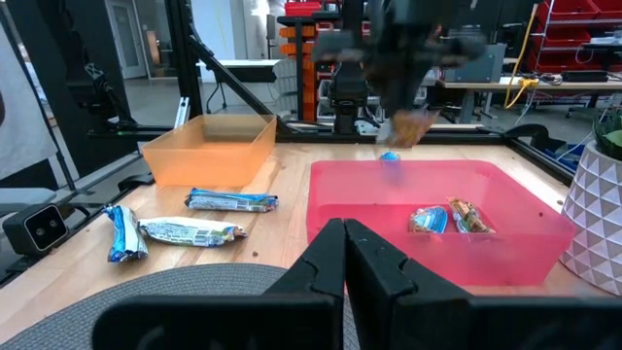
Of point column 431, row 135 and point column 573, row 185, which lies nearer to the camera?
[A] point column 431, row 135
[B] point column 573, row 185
[B] point column 573, row 185
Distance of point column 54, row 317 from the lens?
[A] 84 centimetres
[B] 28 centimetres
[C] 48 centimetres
[B] 28 centimetres
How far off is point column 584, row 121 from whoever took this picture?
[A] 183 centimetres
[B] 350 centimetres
[B] 350 centimetres
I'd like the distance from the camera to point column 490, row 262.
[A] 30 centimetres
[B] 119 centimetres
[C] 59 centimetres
[A] 30 centimetres
